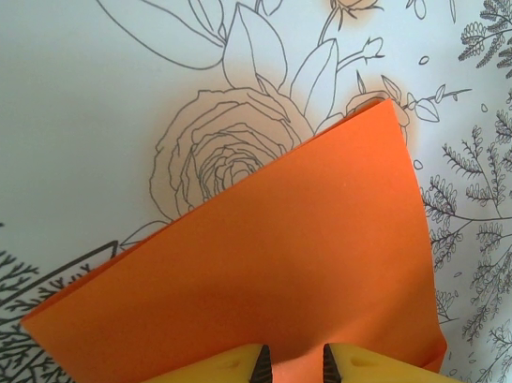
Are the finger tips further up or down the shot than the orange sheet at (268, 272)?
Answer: down
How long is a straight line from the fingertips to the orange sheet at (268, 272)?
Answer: roughly 25 millimeters
